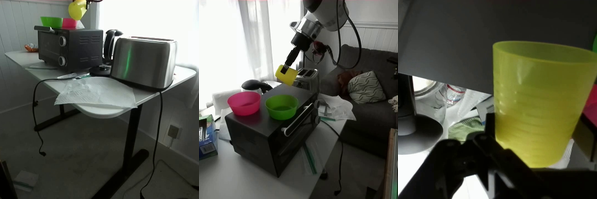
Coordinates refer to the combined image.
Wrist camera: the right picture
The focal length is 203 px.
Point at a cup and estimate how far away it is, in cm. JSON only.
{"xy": [540, 105], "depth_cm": 11.9}
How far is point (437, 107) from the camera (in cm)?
51.4
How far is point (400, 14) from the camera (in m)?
0.187
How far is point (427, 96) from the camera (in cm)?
49.0
